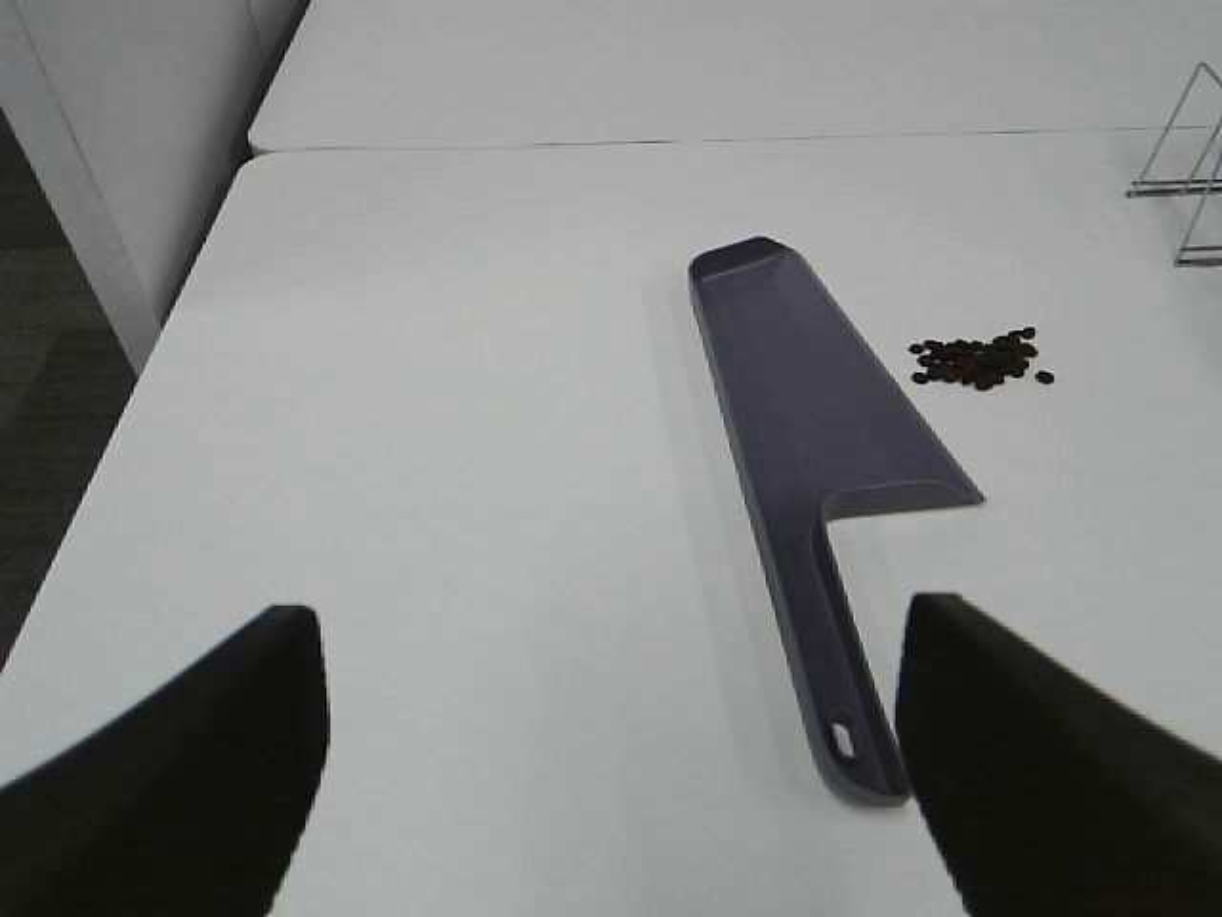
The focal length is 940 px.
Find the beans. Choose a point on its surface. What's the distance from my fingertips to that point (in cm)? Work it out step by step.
Where the fingertips would meet: at (607, 664), depth: about 12.1 cm
Beans: at (978, 358), depth: about 50.5 cm
Forward = object depth - fingertip depth = 50.5 - 12.1 = 38.4 cm
Right of the fingertips: about 19.8 cm
Down from the fingertips: about -6.3 cm
Straight-line distance = sqrt(forward^2 + right^2 + down^2) = sqrt(38.4^2 + 19.8^2 + (-6.3)^2) = 43.7 cm
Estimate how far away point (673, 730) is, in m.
0.37
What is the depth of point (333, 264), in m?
0.57
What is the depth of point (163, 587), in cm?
42.2
